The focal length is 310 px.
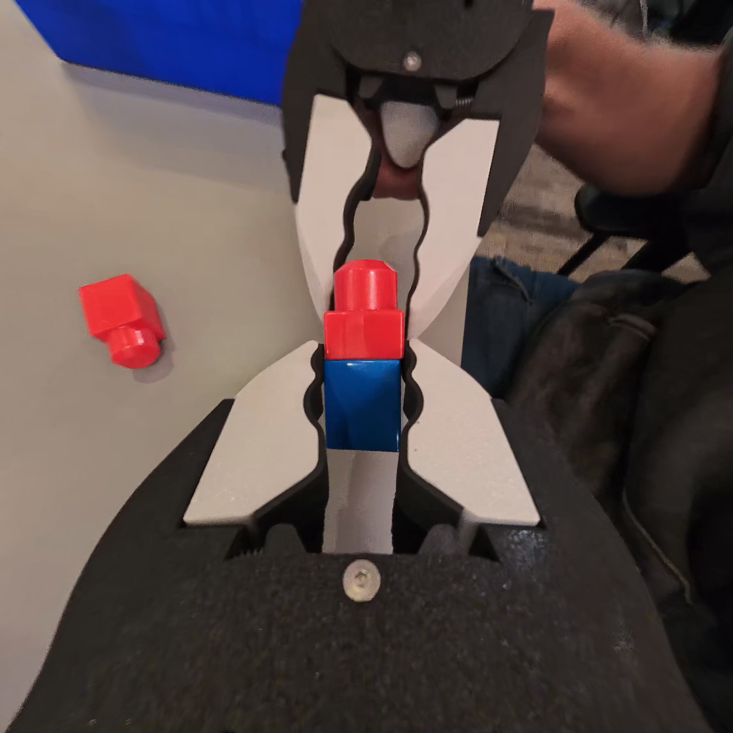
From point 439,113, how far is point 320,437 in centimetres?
13.3

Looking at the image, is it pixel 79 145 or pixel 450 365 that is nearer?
pixel 450 365

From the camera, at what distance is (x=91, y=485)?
7.53 inches

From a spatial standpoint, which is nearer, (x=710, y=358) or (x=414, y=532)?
(x=414, y=532)

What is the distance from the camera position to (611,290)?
384mm

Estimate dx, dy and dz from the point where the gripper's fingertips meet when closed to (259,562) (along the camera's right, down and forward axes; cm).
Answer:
(-1.7, 4.2, -9.2)

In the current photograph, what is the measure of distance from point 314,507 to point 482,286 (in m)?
0.39

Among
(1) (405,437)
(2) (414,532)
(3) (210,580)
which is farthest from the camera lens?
(2) (414,532)

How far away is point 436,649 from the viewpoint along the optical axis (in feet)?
0.14

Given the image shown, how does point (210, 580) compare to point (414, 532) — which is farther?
point (414, 532)

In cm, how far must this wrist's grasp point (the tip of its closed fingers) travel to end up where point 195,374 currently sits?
14.6

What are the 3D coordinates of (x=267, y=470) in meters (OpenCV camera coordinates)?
(-0.023, 0.024, 0.071)

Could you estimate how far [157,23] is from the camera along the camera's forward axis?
274mm

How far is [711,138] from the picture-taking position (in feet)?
0.85

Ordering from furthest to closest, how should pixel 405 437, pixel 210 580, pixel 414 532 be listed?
pixel 414 532 > pixel 405 437 > pixel 210 580

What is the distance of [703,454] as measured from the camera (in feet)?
0.80

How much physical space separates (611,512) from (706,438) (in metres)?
0.10

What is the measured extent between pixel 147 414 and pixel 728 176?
49.6 cm

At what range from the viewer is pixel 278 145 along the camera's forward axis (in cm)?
30.7

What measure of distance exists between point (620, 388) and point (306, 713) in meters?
0.40

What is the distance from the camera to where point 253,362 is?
0.23 metres

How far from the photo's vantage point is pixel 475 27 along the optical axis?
10.5cm

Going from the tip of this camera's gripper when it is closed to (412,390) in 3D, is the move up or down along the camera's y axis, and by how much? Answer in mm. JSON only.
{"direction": "down", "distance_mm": 17}

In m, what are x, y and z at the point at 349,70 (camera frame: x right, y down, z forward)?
(-0.007, -0.116, 0.120)

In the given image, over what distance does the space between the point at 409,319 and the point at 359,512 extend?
0.13 m

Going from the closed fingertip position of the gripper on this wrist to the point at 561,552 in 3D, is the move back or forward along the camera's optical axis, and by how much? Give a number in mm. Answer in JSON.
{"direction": "back", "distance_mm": 87}

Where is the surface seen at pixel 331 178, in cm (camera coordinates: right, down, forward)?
(-1.5, -7.9, 12.9)
